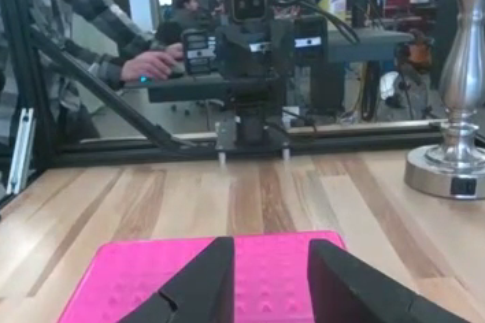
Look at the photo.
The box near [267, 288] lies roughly 202 mm from the fingertips.
